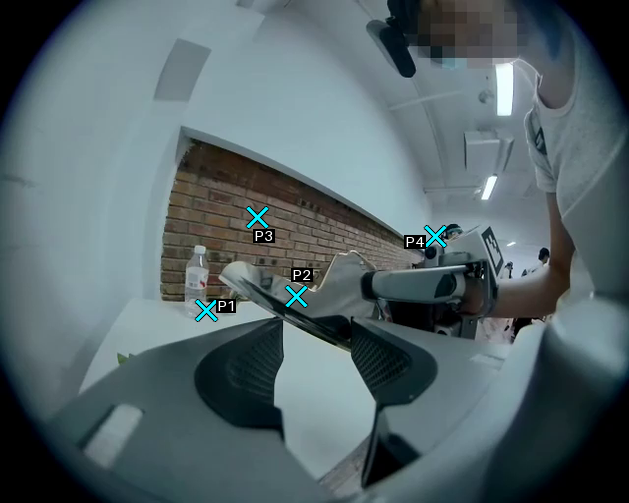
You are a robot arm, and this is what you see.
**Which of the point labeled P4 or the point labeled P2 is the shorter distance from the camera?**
point labeled P2

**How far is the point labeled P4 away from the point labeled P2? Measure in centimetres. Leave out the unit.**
508.3

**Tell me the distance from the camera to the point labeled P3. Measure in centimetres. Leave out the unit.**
76.0

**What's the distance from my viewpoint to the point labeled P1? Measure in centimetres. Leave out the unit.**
42.1

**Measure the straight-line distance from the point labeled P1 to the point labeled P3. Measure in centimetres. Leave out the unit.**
51.3

